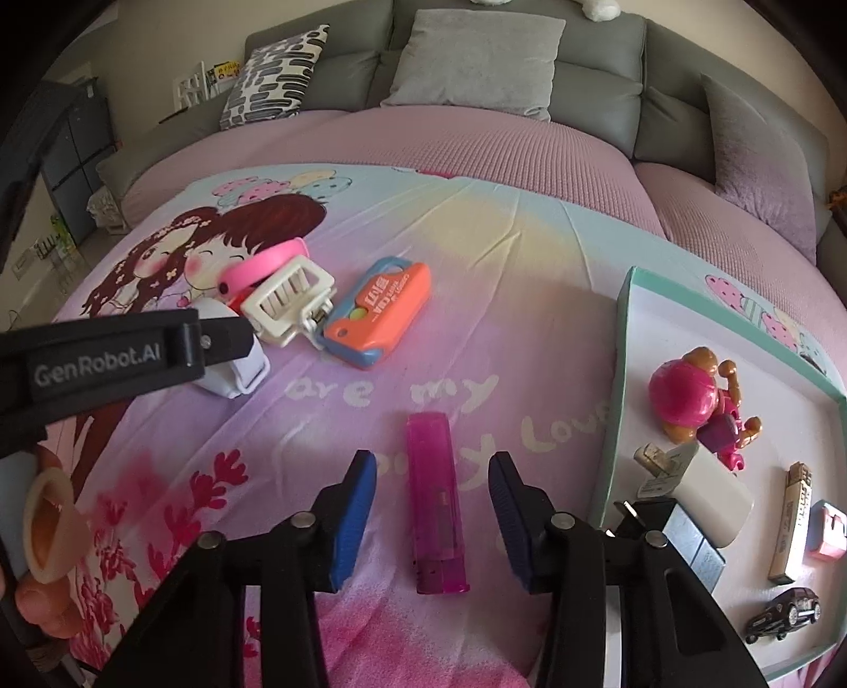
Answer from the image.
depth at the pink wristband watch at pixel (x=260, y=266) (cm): 17.2
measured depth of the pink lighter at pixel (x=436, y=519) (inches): 4.7
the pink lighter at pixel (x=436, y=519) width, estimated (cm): 1.9
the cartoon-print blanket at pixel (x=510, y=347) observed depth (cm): 17.4
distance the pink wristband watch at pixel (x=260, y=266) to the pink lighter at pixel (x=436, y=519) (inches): 6.7
